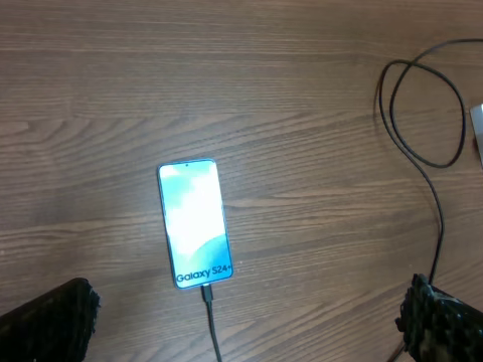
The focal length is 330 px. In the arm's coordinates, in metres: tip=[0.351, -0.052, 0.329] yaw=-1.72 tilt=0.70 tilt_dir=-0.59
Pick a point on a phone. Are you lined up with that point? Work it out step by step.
Phone: pixel (189, 184)
Going straight down, the gripper lands at: (162, 248)
Gap right in the image ~ 0.029 m
Gap up in the image ~ 0.082 m
Image right, in the arm's axes = (cos(yaw), sin(yaw)) = (cos(-1.72), sin(-1.72)) = (-0.149, -0.989)
Image up, in the arm's axes = (-sin(yaw), cos(yaw)) = (0.989, -0.149)
Move = gap right * image right + gap up * image up = 0.029 * (-0.149, -0.989) + 0.082 * (0.989, -0.149) = (0.077, -0.041) m
Target = tip + move = (0.351, -0.052) + (0.077, -0.041) = (0.428, -0.093) m
Length of the move = sqrt(0.077**2 + (-0.041)**2) = 0.087 m
Lined up (within 0.02 m)? 0.087 >= 0.02, so no
